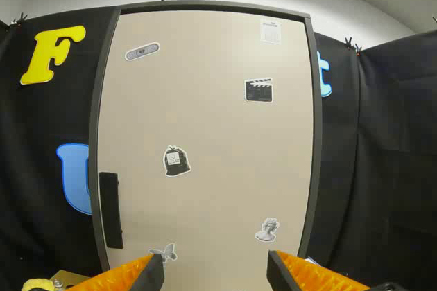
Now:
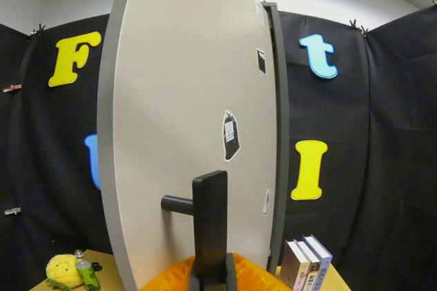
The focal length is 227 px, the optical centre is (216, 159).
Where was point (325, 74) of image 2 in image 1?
hidden
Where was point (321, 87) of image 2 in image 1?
hidden
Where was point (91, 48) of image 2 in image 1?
[73, 43]
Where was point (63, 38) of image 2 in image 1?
[43, 30]
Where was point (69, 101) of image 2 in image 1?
[39, 102]
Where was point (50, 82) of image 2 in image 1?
[23, 79]
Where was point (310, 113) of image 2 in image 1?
hidden
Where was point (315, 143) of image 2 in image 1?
hidden
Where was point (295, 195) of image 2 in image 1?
hidden
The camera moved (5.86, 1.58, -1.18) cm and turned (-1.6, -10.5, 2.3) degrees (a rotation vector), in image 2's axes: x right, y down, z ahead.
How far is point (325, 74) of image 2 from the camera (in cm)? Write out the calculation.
In image 1: hidden, so can't triangulate
Depth by eye ≈ 85.8 cm
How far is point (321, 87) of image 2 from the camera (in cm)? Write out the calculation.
In image 1: hidden, so can't triangulate
Depth by eye ≈ 87.1 cm
